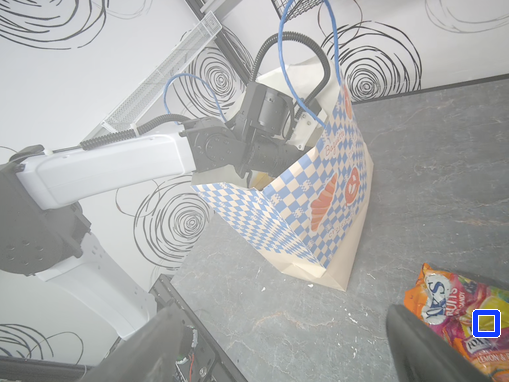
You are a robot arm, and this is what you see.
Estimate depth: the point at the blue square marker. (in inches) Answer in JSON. {"result_in": 9.4}
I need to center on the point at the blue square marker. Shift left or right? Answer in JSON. {"result": "right"}
